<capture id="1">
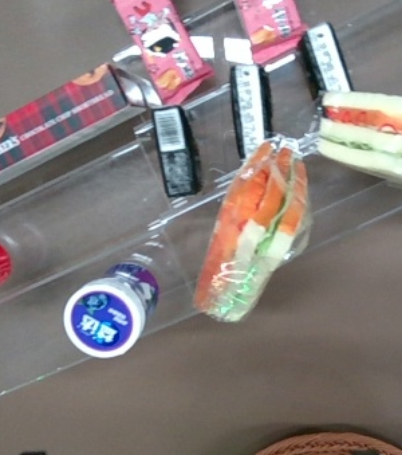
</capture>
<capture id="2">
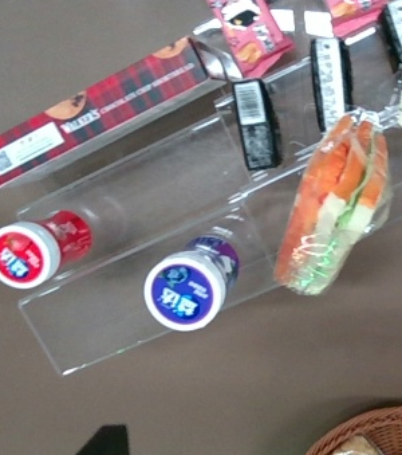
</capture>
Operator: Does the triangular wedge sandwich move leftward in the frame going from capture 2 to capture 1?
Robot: Yes.
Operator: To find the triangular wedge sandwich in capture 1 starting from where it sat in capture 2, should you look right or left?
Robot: Left.
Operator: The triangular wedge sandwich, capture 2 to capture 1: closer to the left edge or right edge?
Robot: Left edge.
